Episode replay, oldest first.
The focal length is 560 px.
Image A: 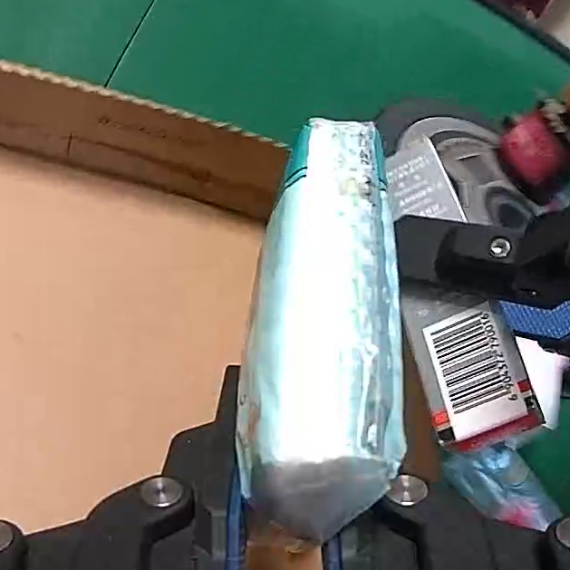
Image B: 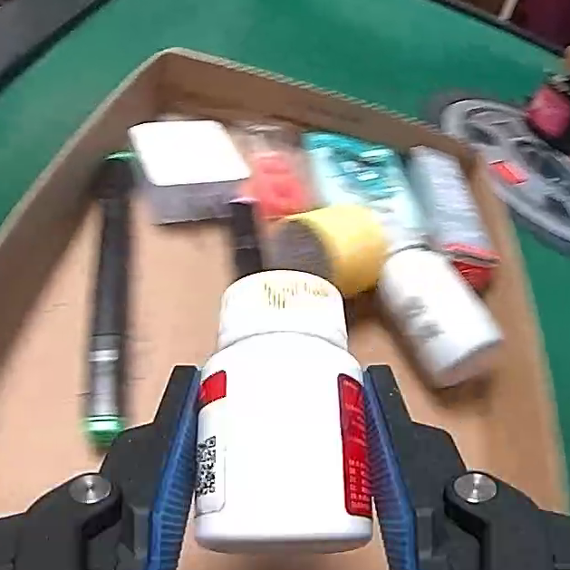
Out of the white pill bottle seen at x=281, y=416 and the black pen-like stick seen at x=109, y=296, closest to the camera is the white pill bottle.
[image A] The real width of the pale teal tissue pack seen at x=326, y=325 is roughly 2.4 cm.
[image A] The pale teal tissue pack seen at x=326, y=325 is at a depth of 8.4 cm.
